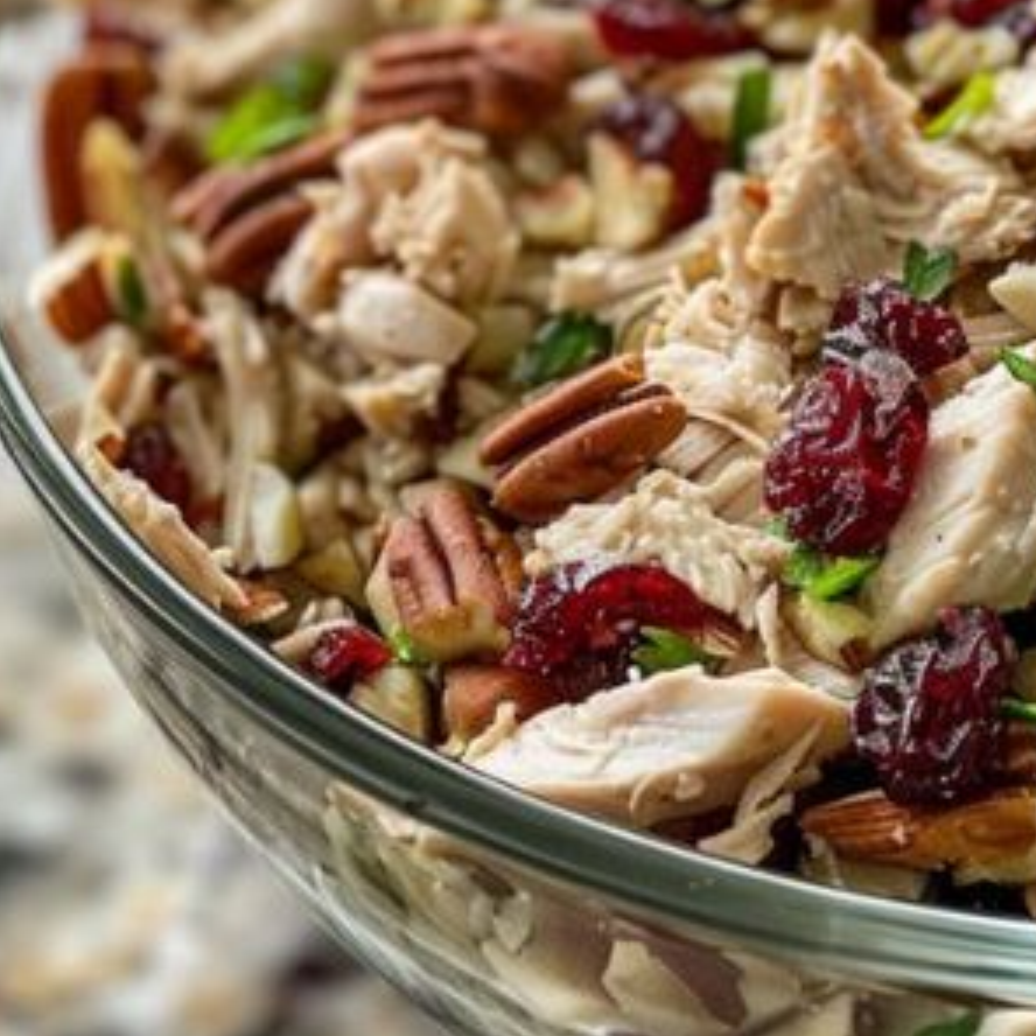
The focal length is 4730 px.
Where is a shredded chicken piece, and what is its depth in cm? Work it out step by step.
Location: (666, 743)
Opposite edges: (484, 771), (845, 715)
Size in pixels = sqrt((845 - 484)^2 + (771 - 715)^2) = 365 px
Physical size: about 4.1 cm
Depth = focal length * physical size / size in pixels = 4730 * 4.1 / 365 = 53.1 cm
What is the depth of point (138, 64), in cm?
66.3
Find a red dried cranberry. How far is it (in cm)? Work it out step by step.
Location: (603, 621)
Opposite edges: (512, 642), (701, 600)
Size in pixels = sqrt((701 - 512)^2 + (642 - 600)^2) = 194 px
Physical size: about 2.2 cm
Depth = focal length * physical size / size in pixels = 4730 * 2.2 / 194 = 53.6 cm
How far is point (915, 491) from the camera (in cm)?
54.6
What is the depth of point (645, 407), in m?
0.561
